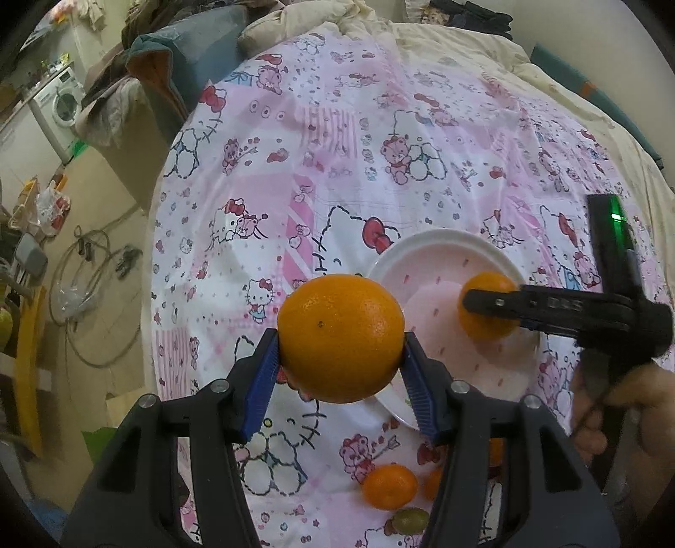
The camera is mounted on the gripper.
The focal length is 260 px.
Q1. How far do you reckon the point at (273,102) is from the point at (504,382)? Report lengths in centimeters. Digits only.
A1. 44.3

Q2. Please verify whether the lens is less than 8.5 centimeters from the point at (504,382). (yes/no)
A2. no

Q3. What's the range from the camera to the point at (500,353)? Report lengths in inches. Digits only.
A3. 8.8

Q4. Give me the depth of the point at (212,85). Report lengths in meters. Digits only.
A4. 0.249

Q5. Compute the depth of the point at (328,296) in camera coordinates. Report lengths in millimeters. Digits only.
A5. 111

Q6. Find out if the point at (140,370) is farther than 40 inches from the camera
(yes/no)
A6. no

